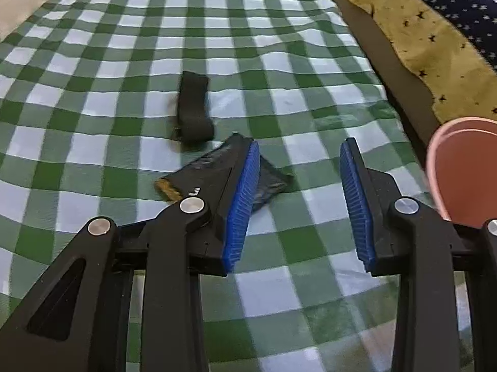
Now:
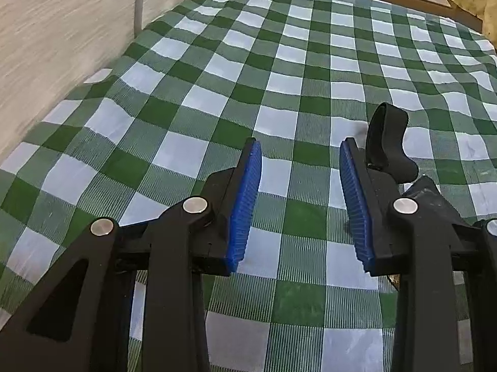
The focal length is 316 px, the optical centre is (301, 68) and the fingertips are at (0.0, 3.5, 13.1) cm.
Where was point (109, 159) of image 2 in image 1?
out of view
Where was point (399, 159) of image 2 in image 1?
[194, 120]
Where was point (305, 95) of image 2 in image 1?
[129, 76]
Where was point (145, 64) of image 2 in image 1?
[0, 73]
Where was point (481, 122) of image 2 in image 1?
[304, 76]
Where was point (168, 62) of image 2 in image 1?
[18, 68]
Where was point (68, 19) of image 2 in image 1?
out of view
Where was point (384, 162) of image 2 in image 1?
[181, 125]
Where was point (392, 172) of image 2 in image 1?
[188, 132]
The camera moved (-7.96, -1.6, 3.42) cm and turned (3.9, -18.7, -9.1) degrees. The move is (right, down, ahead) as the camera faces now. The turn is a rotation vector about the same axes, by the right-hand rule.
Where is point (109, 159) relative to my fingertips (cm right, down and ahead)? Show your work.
Match in image 1: out of view, so can't triangulate
Estimated depth ≈ 17.1 cm
Right of the camera ≈ -12.5 cm
Down from the camera ≈ 5.9 cm
Offset = (right, down, depth) - fingertips = (-12.5, 5.9, 17.1) - (0.0, 3.5, 13.1) = (-12.5, 2.4, 4.0) cm
If I closed now, would that point be between the fingertips? no
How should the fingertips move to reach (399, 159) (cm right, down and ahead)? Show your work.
Match in image 1: (194, 120)
Lens distortion: too large to triangulate
Estimated depth ≈ 21.0 cm
Right of the camera ≈ 7.0 cm
Down from the camera ≈ 6.5 cm
Offset = (right, down, depth) - fingertips = (7.0, 6.5, 21.0) - (0.0, 3.5, 13.1) = (7.0, 3.0, 7.9) cm
If I closed now, would that point be between the fingertips? no
